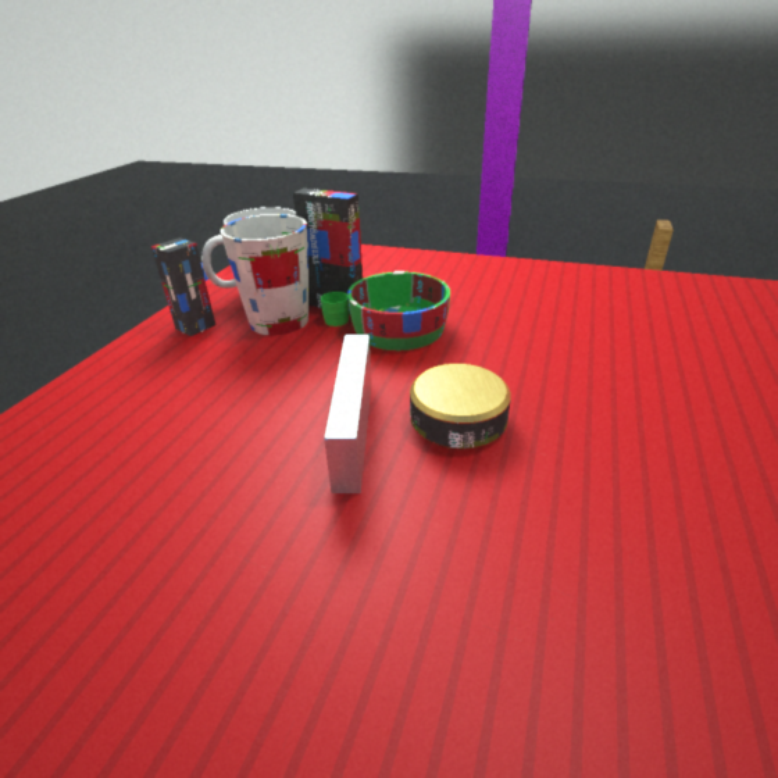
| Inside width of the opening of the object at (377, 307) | 10.6 cm |
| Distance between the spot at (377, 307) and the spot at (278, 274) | 13.3 cm |
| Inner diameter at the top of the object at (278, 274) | 8.6 cm |
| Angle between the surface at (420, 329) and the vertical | 7° |
